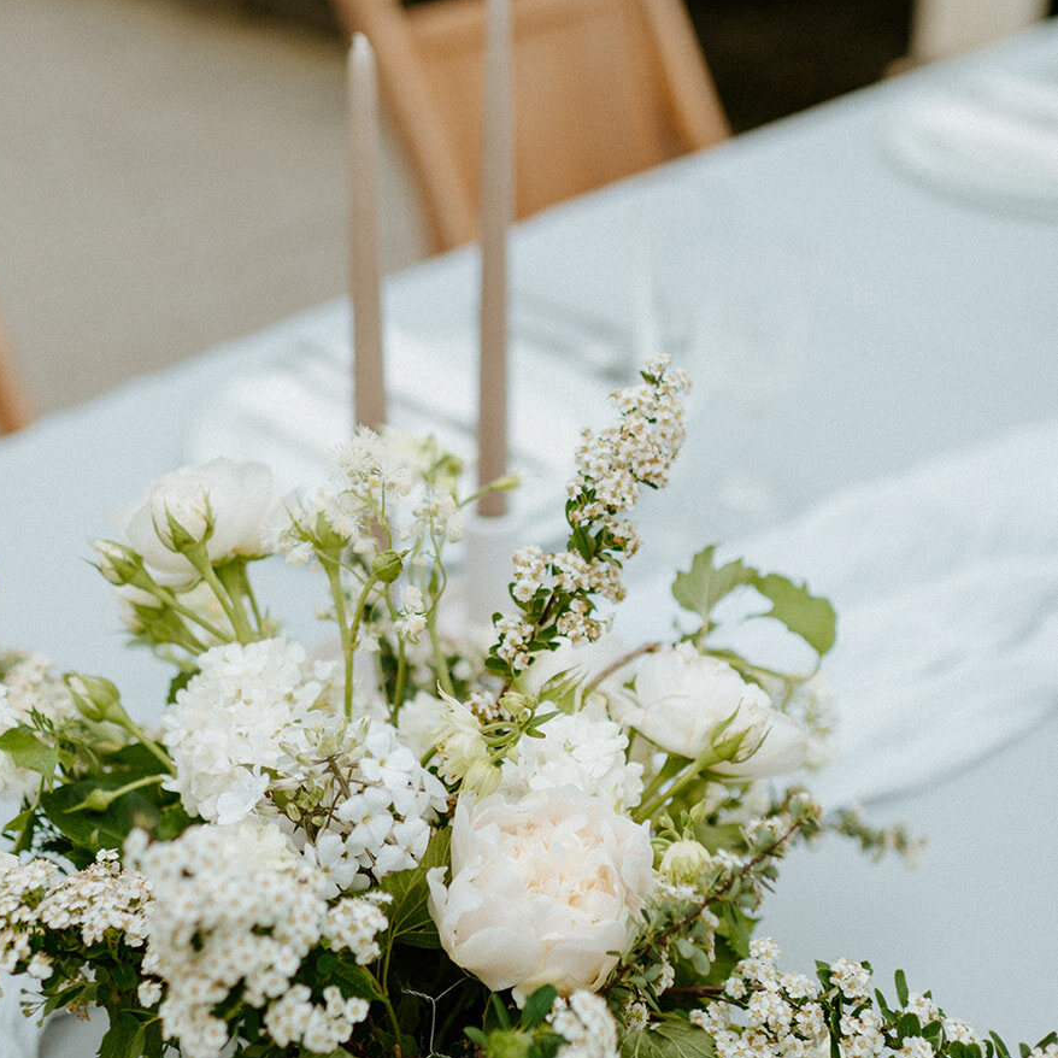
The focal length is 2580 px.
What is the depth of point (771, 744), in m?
1.01
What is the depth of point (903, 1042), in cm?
95.8
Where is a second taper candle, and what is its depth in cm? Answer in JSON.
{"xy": [494, 235], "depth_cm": 118.7}
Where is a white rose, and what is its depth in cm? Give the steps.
Position in the image: (540, 888)
Opposite edges: (440, 936), (648, 839)
Span in the image = √((648 - 440)² + (936 - 839)²) = 230 px
Real span ≈ 8.4 cm
Depth = focal length × real span / span in the image = 2580 × 8.4 / 230 = 94.2 cm
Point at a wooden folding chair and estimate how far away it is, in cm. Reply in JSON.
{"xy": [565, 43], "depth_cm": 235.5}
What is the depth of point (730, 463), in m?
1.66
